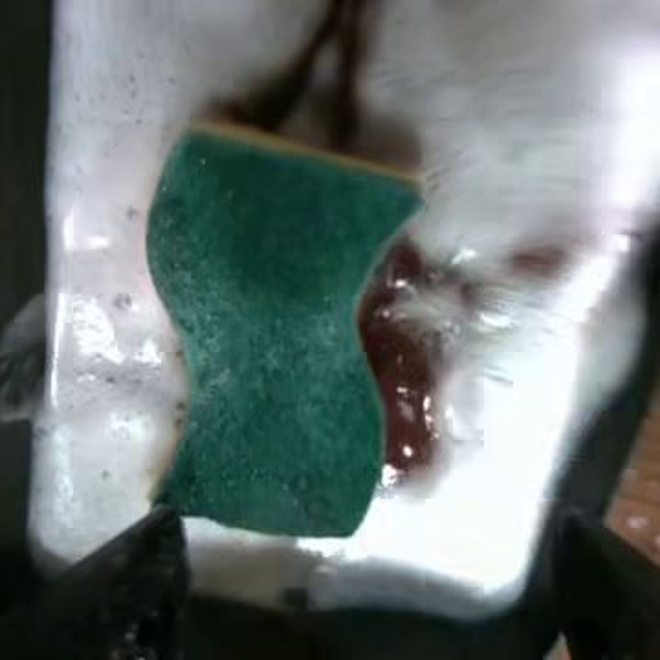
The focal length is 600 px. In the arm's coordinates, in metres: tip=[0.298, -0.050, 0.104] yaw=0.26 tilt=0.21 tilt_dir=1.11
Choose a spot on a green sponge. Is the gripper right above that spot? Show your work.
Green sponge: pixel (268, 340)
Going straight down, the gripper lands at: (328, 364)
Gap right in the image: about -0.018 m
Gap up in the image: about 0.008 m
Image right, in the arm's axes = (cos(yaw), sin(yaw)) = (cos(0.26), sin(0.26)) = (0.966, 0.257)
Image up, in the arm's axes = (-sin(yaw), cos(yaw)) = (-0.257, 0.966)
Move = gap right * image right + gap up * image up = -0.018 * (0.966, 0.257) + 0.008 * (-0.257, 0.966) = (-0.019, 0.003) m
Goal = tip + move = (0.298, -0.050) + (-0.019, 0.003) = (0.279, -0.047) m
Distance to move = sqrt((-0.019)^2 + 0.003^2) = 0.019 m
Lined up (within 0.02 m)? 0.019 < 0.02, so yes
